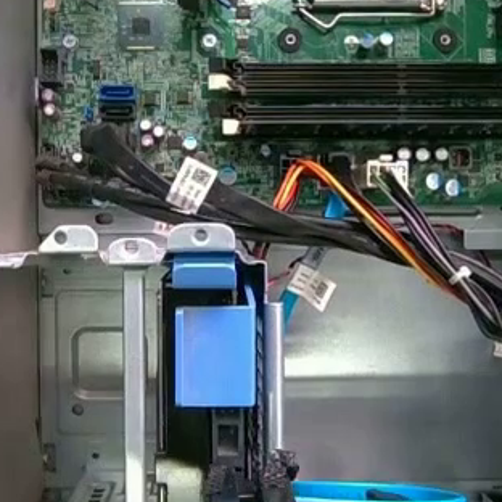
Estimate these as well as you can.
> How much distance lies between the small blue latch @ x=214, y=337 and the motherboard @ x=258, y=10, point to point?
19.7 cm.
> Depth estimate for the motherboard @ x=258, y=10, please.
30.5 cm.
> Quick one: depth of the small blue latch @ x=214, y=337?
16.5 cm.
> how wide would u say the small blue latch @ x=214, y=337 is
2.0 cm.
